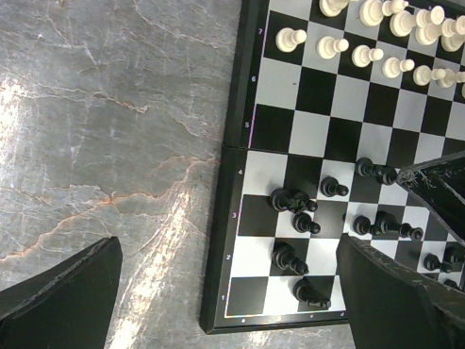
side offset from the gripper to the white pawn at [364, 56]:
4 inches to the right
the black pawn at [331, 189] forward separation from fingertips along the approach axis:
5 inches
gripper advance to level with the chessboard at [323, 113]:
6 inches
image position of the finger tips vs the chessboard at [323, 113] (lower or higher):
lower
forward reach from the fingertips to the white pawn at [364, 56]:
8 inches
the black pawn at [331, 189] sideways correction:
3 inches to the right
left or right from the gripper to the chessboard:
right
